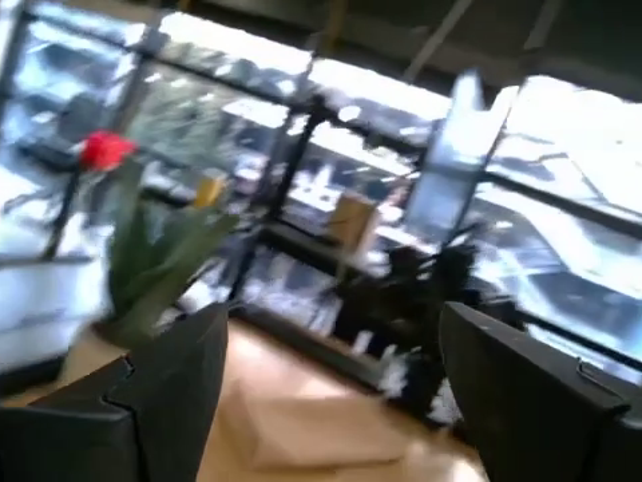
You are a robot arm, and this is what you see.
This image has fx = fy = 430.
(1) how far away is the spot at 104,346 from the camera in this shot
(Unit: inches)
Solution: Around 15.7 inches
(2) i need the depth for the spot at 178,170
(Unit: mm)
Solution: Around 3586 millimetres
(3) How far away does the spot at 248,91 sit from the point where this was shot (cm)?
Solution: Around 342.7 centimetres
